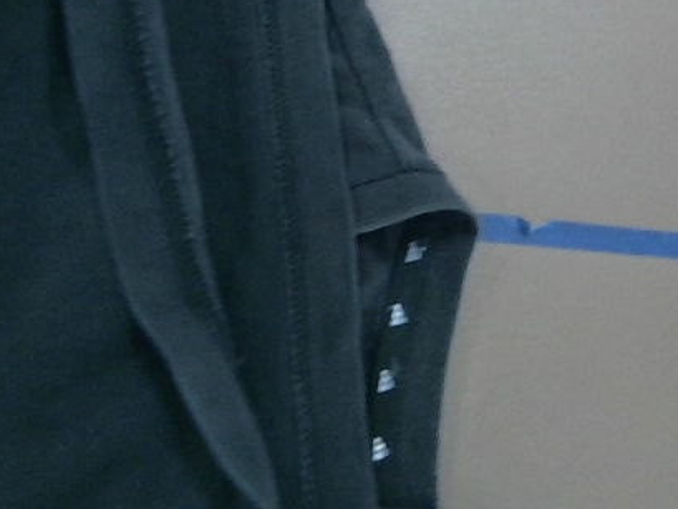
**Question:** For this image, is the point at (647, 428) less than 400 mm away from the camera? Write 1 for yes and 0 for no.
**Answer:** 1

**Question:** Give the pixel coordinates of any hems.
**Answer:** (159, 219)

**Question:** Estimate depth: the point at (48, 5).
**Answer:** Approx. 221 mm

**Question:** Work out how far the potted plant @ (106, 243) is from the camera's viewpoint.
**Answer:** This image doesn't seem to have a potted plant in it.

